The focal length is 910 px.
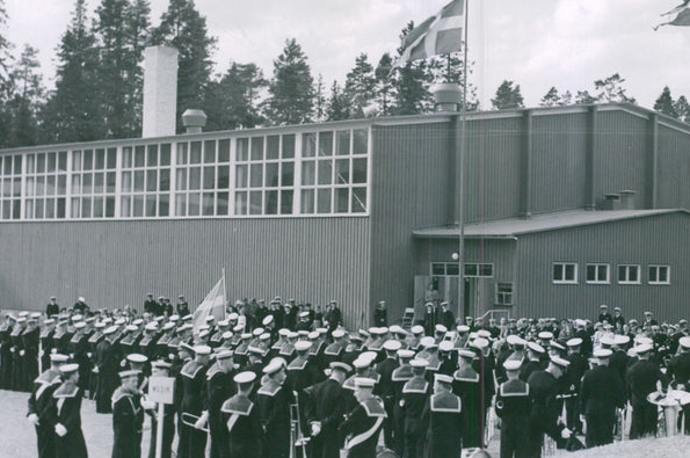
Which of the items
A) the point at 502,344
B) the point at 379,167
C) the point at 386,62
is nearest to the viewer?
the point at 502,344

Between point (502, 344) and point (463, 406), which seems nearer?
point (463, 406)

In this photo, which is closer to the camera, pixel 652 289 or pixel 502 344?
pixel 502 344

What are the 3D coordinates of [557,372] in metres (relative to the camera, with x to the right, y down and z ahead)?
(3.31, 2.25, 14.11)

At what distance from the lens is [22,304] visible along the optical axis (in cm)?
4045

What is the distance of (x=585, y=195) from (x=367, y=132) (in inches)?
431

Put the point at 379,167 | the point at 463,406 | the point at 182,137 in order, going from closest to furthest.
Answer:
the point at 463,406, the point at 379,167, the point at 182,137

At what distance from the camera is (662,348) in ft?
69.5

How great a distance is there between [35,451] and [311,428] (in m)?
5.22

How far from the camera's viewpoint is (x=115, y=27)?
72.1 m

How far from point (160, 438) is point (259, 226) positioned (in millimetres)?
21590

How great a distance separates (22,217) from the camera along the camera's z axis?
40824mm

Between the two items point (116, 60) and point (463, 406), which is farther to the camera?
point (116, 60)

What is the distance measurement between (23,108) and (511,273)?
48.4 m

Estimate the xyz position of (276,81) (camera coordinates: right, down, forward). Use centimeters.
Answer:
(-592, -1279, 7955)

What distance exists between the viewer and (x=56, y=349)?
64.8ft

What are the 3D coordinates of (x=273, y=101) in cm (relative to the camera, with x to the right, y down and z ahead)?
(-613, -1092, 7844)

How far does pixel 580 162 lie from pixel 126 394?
27672 millimetres

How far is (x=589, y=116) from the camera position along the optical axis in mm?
36286

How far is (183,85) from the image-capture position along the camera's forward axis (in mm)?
72127

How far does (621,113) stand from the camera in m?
37.1

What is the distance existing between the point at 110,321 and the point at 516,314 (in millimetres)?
13347

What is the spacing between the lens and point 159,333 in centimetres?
1869
